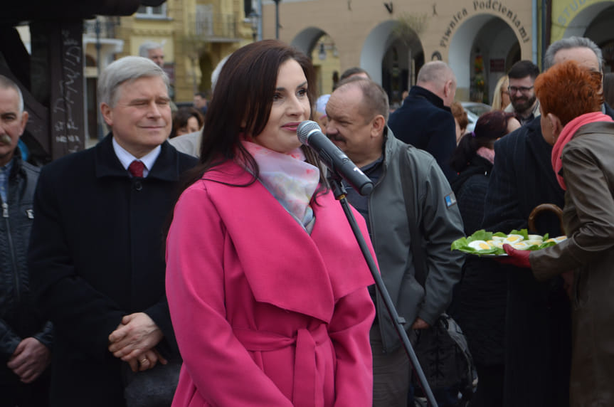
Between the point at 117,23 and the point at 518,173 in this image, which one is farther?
the point at 117,23

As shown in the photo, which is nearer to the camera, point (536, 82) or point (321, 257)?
point (321, 257)

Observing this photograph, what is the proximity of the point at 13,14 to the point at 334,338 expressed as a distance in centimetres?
415

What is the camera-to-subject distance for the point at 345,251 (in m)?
2.36

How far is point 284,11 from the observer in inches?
1207

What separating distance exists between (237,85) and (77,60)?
3818 mm

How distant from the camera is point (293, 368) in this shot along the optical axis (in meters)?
2.24

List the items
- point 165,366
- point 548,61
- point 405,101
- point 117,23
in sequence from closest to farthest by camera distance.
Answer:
point 165,366, point 548,61, point 405,101, point 117,23

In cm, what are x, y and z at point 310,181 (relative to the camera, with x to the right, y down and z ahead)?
(1, -7, 235)

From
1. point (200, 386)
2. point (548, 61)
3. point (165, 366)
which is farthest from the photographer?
point (548, 61)

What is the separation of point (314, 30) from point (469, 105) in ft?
41.5

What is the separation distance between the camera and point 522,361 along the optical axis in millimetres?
3852

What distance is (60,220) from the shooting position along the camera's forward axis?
311cm

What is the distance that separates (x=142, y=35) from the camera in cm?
4000

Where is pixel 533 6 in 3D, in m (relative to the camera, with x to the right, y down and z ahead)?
(6.75, -5.85, 22.92)

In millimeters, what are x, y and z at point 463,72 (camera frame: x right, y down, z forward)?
(5380, -4487, 26500)

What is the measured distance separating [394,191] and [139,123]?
1.34 meters

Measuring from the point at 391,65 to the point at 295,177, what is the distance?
33.0 metres

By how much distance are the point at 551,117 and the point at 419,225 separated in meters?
0.84

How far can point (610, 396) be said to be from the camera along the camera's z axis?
329cm

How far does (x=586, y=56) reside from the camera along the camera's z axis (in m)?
4.45

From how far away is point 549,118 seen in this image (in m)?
3.66
